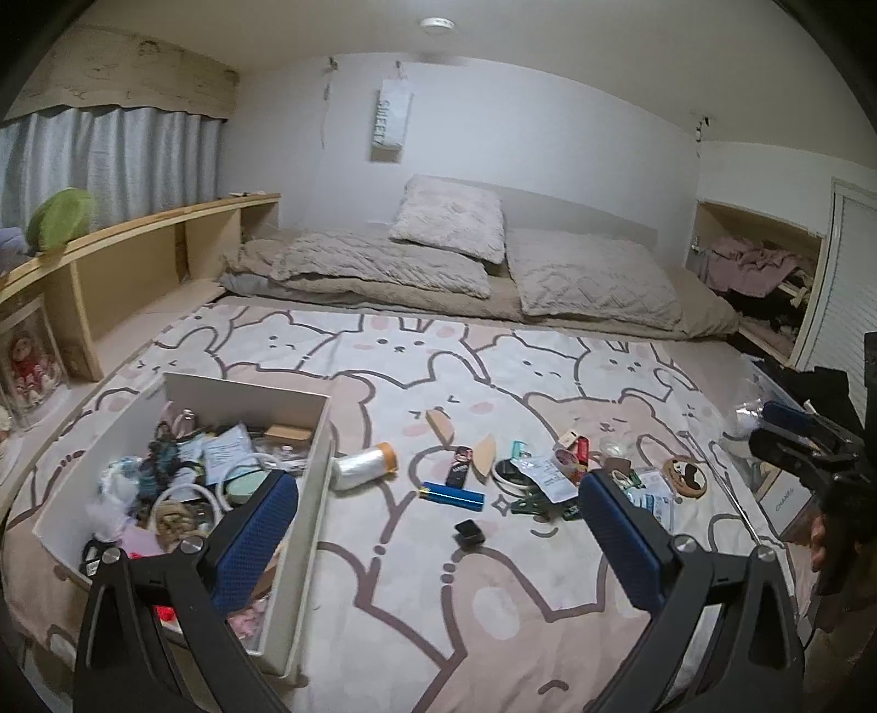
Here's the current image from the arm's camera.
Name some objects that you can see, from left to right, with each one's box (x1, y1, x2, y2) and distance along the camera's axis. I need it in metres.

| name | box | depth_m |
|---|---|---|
| white fluffy pillow | [390, 176, 505, 264] | 1.054 |
| blue lighter | [419, 482, 484, 512] | 0.411 |
| small black box | [454, 519, 486, 548] | 0.345 |
| white fluffy pillow | [508, 229, 682, 331] | 1.022 |
| brown round hair tie | [663, 456, 707, 499] | 0.448 |

